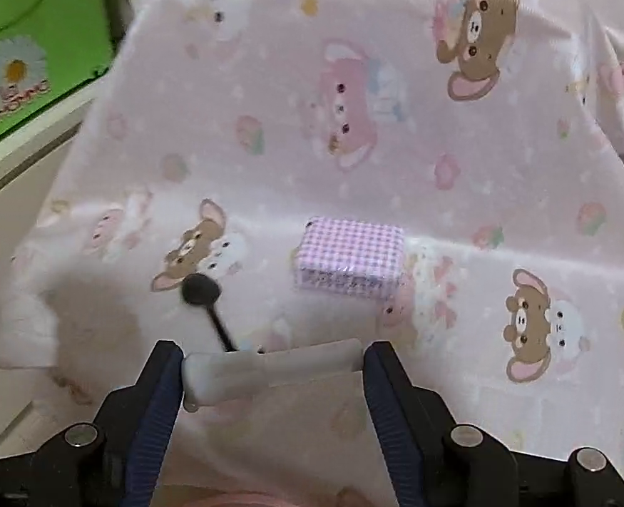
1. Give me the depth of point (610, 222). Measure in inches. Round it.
That's 11in.
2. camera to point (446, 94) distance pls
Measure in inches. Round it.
That's 10in.
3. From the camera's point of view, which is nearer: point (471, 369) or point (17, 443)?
Point (471, 369) is closest.
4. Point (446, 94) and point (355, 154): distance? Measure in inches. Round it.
approx 3in
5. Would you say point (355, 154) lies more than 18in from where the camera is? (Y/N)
N
